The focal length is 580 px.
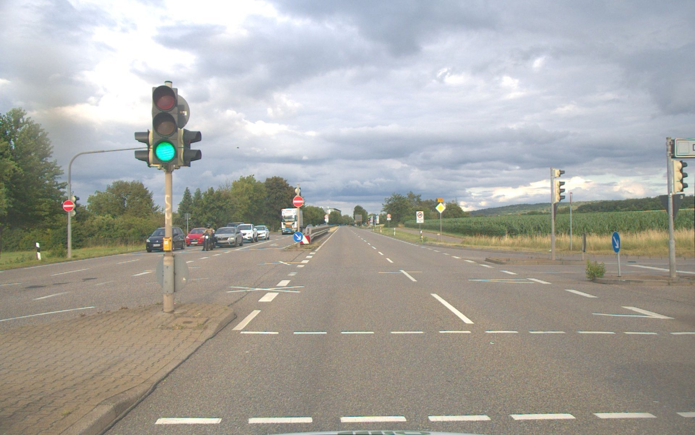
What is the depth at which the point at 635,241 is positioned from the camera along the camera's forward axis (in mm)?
32386

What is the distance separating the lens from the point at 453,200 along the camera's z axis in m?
44.4

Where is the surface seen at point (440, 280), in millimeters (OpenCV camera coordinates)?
(2400, 1754, 16116)

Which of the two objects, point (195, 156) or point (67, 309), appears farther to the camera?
point (67, 309)

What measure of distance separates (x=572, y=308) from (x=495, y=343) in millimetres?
4061

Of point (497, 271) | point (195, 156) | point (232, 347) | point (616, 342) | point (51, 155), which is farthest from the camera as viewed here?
point (51, 155)

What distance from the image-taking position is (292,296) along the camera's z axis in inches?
492

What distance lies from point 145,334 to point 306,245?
2721 centimetres

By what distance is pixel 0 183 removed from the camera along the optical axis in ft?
104

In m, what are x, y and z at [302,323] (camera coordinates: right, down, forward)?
(-0.79, 1.61, 9.05)

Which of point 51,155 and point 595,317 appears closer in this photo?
point 595,317

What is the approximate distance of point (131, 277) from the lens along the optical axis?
18.3 m

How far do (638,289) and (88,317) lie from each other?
12607 mm

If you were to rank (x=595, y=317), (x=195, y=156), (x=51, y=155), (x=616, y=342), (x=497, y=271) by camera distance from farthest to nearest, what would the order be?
(x=51, y=155) → (x=497, y=271) → (x=595, y=317) → (x=195, y=156) → (x=616, y=342)

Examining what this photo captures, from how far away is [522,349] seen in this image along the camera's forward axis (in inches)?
285

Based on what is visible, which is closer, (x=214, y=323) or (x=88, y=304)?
(x=214, y=323)

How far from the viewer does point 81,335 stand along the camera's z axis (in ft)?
25.5

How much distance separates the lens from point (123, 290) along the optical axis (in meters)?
14.4

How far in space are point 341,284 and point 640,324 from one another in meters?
7.59

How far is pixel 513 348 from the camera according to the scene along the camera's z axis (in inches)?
285

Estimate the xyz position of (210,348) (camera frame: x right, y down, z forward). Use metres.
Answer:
(-1.78, 1.59, 7.28)

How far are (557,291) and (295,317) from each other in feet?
23.3

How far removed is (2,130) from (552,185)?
32175 mm
